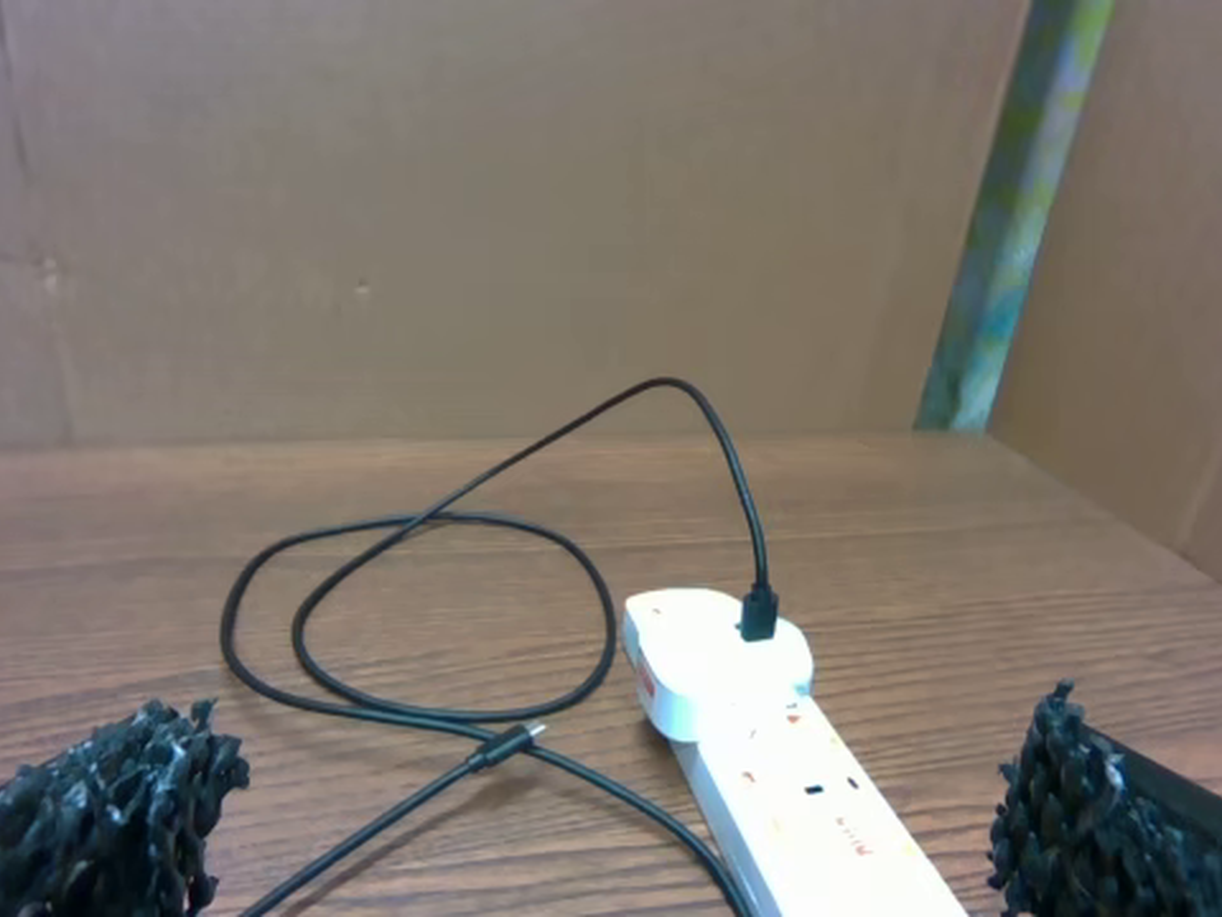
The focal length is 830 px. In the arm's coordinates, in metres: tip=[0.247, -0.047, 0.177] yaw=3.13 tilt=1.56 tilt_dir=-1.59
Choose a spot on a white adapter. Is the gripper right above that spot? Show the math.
White adapter: pixel (821, 852)
Going straight down, the gripper lands: below the image
Error right in the image ≈ 0.083 m
Error up in the image ≈ 0.126 m
Image right, in the arm's axes = (cos(yaw), sin(yaw)) = (cos(3.13), sin(3.13)) = (-1.000, 0.012)
Image up, in the arm's axes = (-sin(yaw), cos(yaw)) = (-0.012, -1.000)
Move = error right * image right + error up * image up = 0.083 * (-1.000, 0.012) + 0.126 * (-0.012, -1.000) = (-0.085, -0.125) m
Goal = tip + move = (0.247, -0.047) + (-0.085, -0.125) = (0.162, -0.172) m
Distance to move = sqrt((-0.085)^2 + (-0.125)^2) = 0.151 m
Lined up (within 0.02 m)? 0.151 >= 0.02, so no
